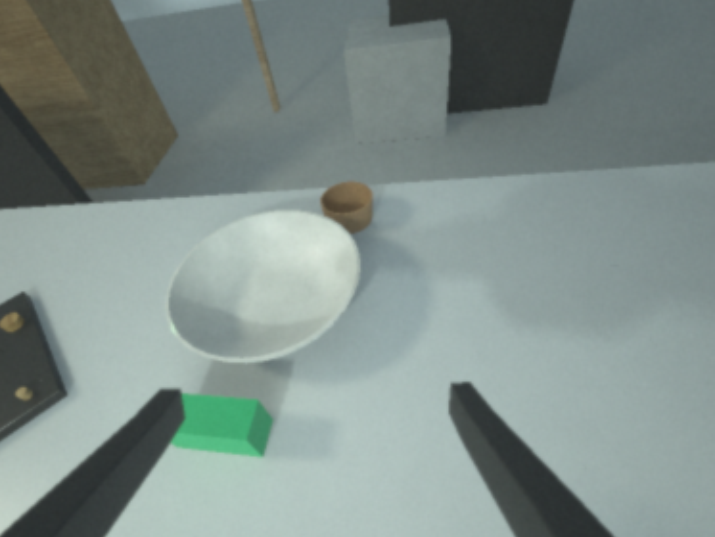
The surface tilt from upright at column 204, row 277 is 42 deg.
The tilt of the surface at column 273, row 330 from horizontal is 3 deg.
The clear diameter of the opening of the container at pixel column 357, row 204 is 5 cm.
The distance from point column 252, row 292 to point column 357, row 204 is 16 cm.
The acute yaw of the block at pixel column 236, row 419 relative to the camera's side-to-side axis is 7 deg.
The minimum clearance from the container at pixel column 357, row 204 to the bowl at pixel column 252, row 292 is 2 cm.
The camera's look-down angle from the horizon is 47 deg.
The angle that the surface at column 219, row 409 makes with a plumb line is 90 deg.
